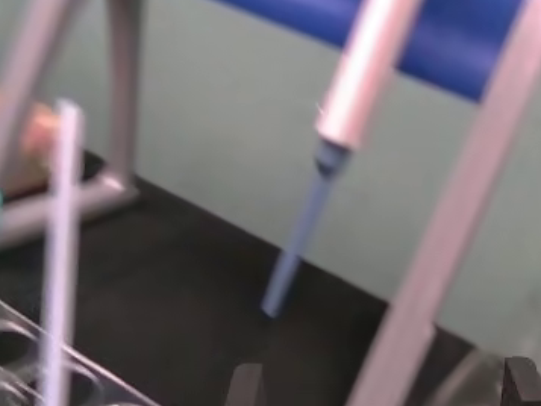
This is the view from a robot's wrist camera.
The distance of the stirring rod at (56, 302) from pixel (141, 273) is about 0.26 m.
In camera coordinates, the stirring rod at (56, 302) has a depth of 0.19 m.
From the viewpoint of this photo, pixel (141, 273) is 0.45 m away.
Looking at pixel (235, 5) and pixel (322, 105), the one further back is pixel (322, 105).
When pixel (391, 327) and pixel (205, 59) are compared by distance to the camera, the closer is pixel (391, 327).
